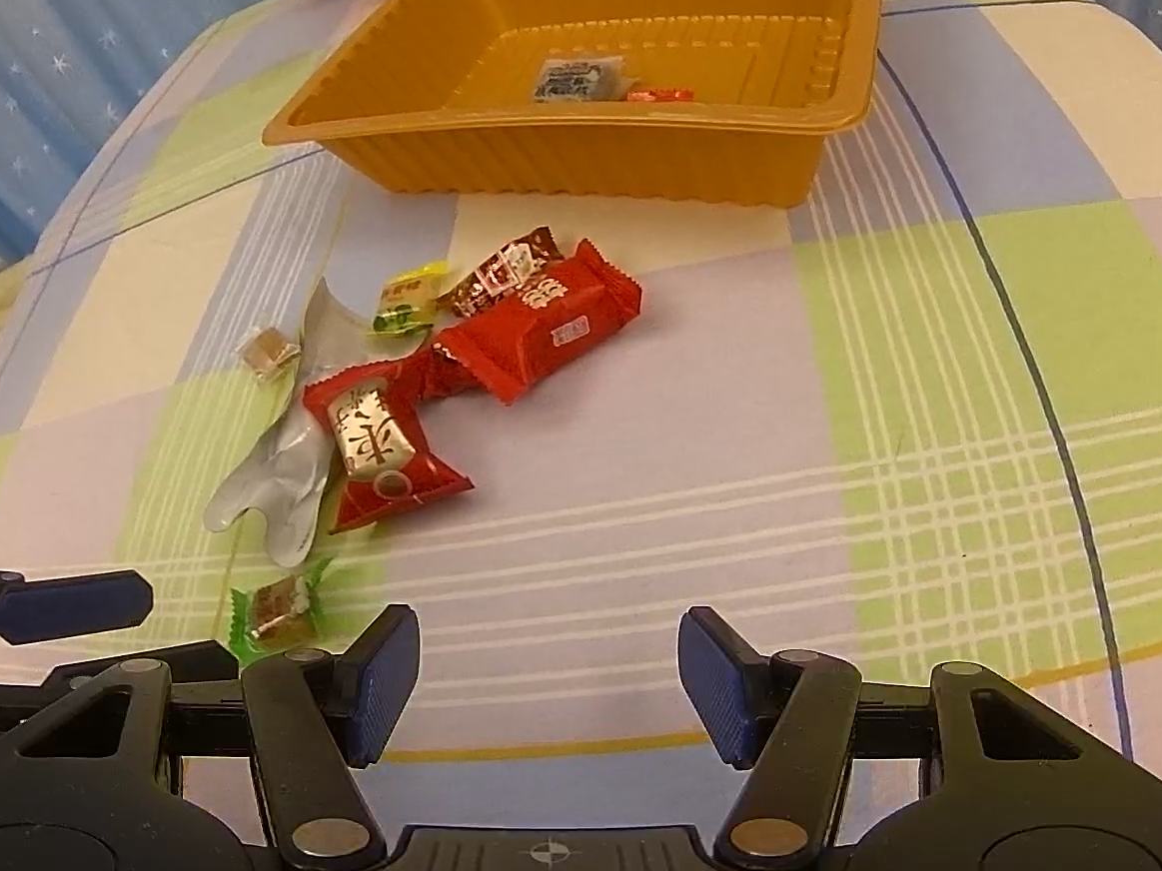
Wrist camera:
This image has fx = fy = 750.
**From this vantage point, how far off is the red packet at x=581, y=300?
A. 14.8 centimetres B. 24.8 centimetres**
B.

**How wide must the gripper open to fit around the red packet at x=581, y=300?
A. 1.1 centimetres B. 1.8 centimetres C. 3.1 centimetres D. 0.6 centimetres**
C.

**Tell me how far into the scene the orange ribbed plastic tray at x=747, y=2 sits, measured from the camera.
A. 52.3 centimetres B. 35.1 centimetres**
B.

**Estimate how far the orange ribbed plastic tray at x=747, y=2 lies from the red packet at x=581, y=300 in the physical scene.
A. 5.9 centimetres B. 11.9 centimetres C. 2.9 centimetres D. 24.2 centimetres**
D.

